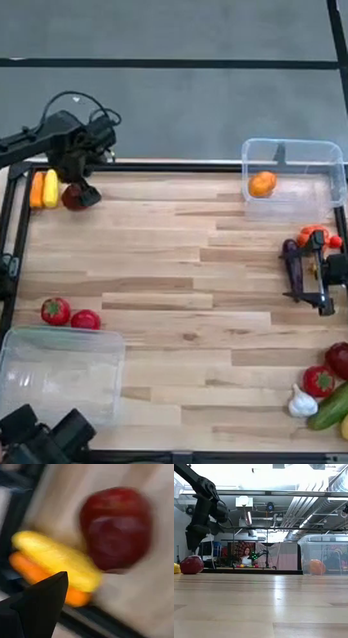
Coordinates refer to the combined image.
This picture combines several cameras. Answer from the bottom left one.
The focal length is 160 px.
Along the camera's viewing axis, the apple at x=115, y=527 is 12.7 cm out.
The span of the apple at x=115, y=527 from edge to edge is 6.2 cm.
